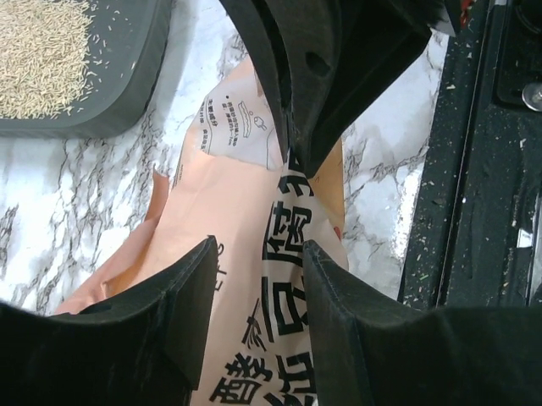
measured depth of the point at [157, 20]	12.4 inches
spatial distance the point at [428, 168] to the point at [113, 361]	11.8 inches
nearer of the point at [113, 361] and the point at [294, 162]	the point at [113, 361]
